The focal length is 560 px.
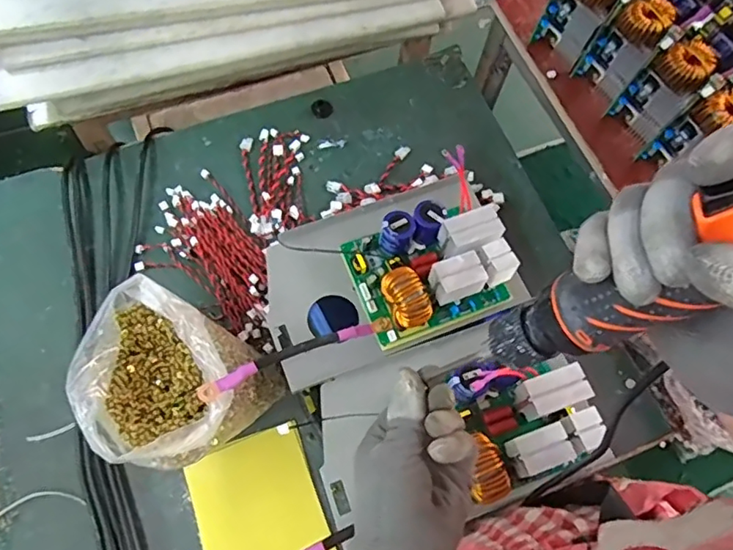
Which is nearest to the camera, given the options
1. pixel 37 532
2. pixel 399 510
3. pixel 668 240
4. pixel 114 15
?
pixel 668 240

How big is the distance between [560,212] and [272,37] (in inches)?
29.95

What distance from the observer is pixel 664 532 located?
30.8 cm

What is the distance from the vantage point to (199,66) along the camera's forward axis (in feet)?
2.374

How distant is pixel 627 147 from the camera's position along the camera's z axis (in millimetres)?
716

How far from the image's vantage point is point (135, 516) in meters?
0.585

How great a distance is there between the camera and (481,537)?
1.558 ft

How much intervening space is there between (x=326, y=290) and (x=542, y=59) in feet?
1.506

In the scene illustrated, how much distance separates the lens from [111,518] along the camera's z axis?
57.2cm

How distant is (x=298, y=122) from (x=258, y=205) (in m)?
0.142

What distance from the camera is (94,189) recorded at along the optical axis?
724 millimetres

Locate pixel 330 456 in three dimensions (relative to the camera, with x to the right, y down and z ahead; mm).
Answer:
(-35, 173, 532)

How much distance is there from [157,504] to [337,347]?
249 millimetres

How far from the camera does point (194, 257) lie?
0.691 metres

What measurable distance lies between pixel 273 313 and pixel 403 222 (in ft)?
0.551

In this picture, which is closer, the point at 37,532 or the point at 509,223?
the point at 37,532

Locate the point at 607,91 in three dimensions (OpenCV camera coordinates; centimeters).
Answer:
(31.9, -24.3, 73.9)

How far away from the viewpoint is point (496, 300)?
0.592 metres

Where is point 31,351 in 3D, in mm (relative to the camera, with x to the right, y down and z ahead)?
(-389, 89, 647)

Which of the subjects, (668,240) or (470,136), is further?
(470,136)

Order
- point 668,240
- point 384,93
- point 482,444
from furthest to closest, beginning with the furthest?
1. point 384,93
2. point 482,444
3. point 668,240

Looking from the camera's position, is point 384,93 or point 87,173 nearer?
point 87,173

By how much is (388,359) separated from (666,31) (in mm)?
475
